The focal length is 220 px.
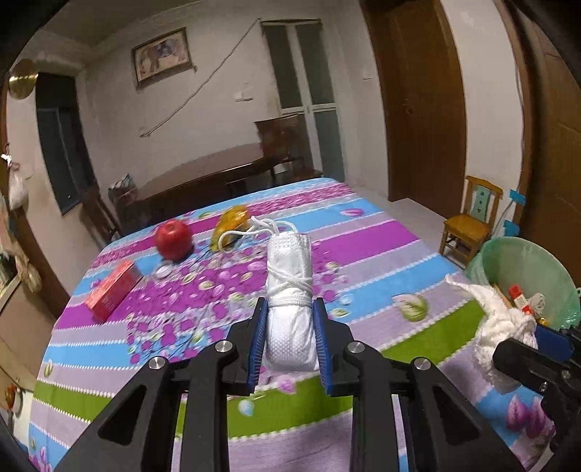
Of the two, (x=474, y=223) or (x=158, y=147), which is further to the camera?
(x=158, y=147)

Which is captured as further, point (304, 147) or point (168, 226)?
point (304, 147)

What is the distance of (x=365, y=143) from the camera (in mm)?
2064

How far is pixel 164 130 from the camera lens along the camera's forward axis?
1.678 meters

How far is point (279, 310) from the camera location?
0.345ft

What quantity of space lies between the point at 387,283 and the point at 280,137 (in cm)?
193.5

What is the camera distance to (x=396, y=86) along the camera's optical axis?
4.598ft

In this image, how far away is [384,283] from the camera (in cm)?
25.3

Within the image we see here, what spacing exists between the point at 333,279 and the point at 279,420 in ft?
0.595

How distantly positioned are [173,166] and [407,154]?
225.5 centimetres

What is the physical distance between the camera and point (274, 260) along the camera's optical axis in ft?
0.385

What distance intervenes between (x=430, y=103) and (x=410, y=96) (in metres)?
0.241

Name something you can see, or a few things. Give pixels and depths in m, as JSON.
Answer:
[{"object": "red box", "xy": [113, 289], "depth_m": 0.290}, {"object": "red apple", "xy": [173, 235], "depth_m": 0.358}, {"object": "table", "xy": [363, 232], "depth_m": 0.355}, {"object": "yellow wrapper", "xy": [231, 222], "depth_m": 0.388}]

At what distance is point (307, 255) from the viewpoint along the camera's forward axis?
0.123 metres

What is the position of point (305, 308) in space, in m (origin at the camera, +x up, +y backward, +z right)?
(-0.029, -0.105, 0.007)

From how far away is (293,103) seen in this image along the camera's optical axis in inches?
75.36

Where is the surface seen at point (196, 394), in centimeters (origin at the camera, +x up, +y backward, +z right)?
(-4.3, -5.1, -2.8)

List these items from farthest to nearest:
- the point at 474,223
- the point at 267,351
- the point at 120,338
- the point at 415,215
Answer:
the point at 415,215 → the point at 474,223 → the point at 120,338 → the point at 267,351
